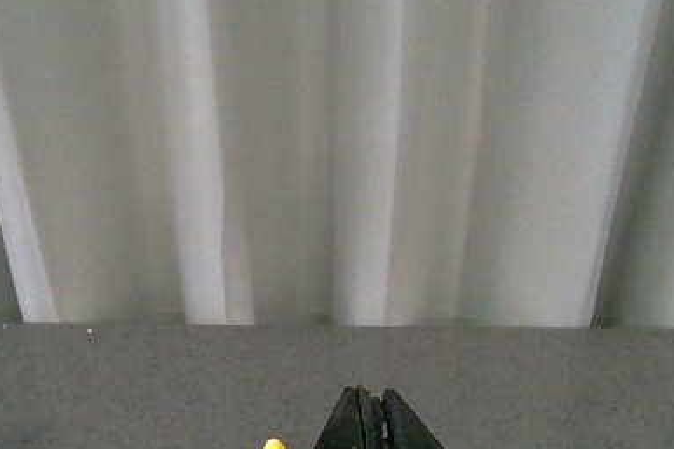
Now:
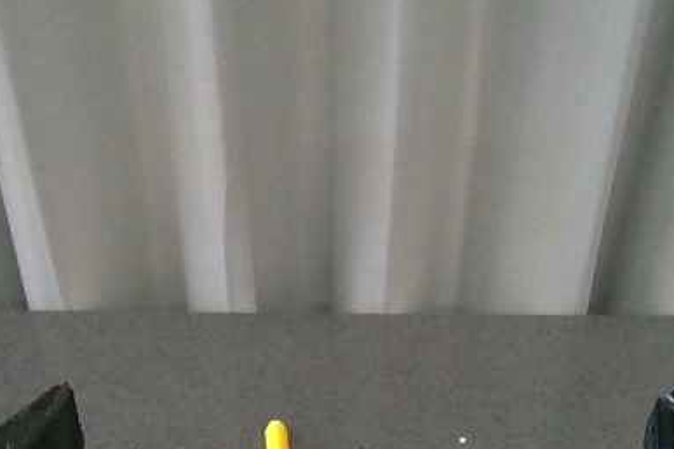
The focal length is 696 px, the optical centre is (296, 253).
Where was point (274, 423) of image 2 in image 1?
[272, 442]
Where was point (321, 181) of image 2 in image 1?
[320, 192]
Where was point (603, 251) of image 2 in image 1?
[607, 263]
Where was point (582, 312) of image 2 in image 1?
[586, 325]
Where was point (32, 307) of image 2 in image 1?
[26, 319]
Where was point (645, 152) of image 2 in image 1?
[650, 163]
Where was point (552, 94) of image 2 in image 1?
[557, 105]
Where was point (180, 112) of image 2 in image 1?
[176, 122]
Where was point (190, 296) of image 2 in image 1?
[187, 308]
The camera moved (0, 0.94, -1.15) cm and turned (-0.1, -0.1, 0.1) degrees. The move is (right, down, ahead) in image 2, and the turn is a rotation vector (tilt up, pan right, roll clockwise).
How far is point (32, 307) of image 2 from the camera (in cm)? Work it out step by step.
Same point in image 1: (26, 319)
Lens distortion: small
With the camera's turn undone = (26, 319) rotated by (0.1, 0.1, -0.1) degrees = (28, 318)
Shift in y = 318 - 307 = 11 px
Pixels from centre = 318 - 253 = 65 px
Depth = (focal length * move down - pixels from centre * move ahead) / shift = (696 * 0.94 - 65 * (-1.15)) / 11 = (654.24 - (-74.75)) / 11 = 728.99 / 11 = 66.3 cm
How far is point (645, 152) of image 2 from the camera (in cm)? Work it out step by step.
Same point in image 1: (650, 163)
Lens distortion: small
With the camera's turn undone = (650, 163) rotated by (0.1, 0.1, -0.1) degrees = (651, 161)
Shift in y = 161 - 152 = 9 px, too small to triangulate
Depth ~ 59.5 cm
